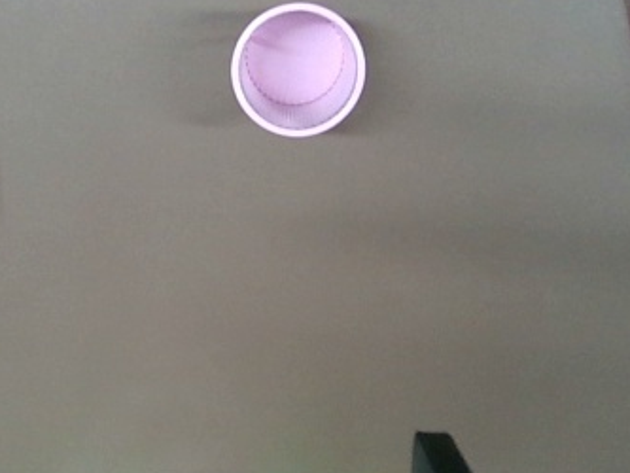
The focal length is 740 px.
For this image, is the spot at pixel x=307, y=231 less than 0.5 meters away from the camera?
no
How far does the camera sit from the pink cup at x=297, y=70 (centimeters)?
Looks like 57.6 centimeters.
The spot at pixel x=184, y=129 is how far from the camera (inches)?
Close to 23.4 inches.
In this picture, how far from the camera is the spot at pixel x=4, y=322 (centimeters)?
I'd estimate 64.4 centimeters.
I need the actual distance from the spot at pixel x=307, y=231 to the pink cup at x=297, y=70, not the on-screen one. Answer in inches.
Straight line: 5.4 inches.
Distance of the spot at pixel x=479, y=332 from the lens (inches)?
Close to 26.4 inches.
